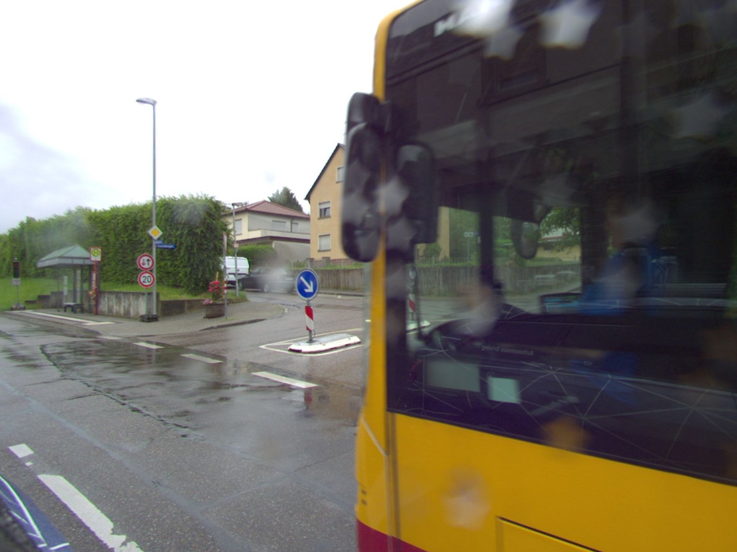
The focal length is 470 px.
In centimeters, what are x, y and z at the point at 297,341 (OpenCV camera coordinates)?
(-163, 149, 1103)

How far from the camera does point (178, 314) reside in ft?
61.8

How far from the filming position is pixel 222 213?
2169cm

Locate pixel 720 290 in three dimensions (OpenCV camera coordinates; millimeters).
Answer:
(1023, 41, 1305)

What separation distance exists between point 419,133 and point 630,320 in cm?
1224

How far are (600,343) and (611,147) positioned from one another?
4.35 metres

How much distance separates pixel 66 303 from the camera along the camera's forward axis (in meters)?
27.5

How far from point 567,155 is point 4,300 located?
36.4 meters

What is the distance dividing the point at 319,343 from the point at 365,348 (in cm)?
98

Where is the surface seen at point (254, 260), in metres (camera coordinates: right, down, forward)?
(-10.09, -1.39, 42.28)

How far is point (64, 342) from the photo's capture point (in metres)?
12.9

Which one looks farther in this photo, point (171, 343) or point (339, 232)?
point (339, 232)

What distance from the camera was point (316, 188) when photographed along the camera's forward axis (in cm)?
4045

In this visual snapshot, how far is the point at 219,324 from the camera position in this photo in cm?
1508

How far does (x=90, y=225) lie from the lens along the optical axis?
28.1 meters

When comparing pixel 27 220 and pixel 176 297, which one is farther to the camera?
pixel 27 220

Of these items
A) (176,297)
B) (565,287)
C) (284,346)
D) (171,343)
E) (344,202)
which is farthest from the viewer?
(344,202)

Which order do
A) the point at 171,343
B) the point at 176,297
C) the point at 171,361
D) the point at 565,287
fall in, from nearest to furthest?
1. the point at 171,343
2. the point at 176,297
3. the point at 171,361
4. the point at 565,287

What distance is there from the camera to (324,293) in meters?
9.96

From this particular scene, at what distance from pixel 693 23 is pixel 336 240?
37634 millimetres

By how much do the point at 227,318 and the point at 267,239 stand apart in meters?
28.7

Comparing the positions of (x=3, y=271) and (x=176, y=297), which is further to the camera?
(x=3, y=271)

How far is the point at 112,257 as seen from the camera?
1054 inches
